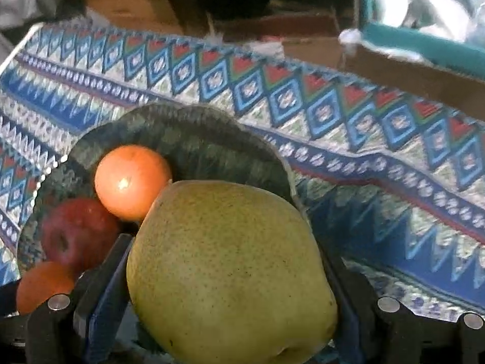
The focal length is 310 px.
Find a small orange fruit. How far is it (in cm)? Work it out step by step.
Pixel: (133, 174)
Opposite edges: (108, 209), (151, 149)
Size in pixels = sqrt((151 - 108)**2 + (209 - 149)**2) = 74 px
Physical size ~ 5.8 cm
Distance = focal length * physical size / size in pixels = 310 * 5.8 / 74 = 24.3 cm
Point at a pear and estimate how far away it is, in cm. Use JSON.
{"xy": [229, 284], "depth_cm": 7.5}
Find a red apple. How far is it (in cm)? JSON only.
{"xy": [79, 231], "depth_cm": 21.2}
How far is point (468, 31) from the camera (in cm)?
29.6
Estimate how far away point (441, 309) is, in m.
0.162
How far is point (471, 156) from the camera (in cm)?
19.1
